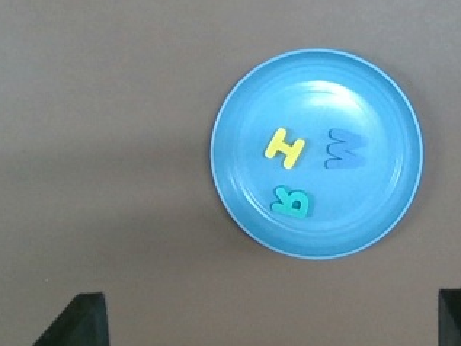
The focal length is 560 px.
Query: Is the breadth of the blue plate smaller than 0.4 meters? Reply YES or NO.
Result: YES
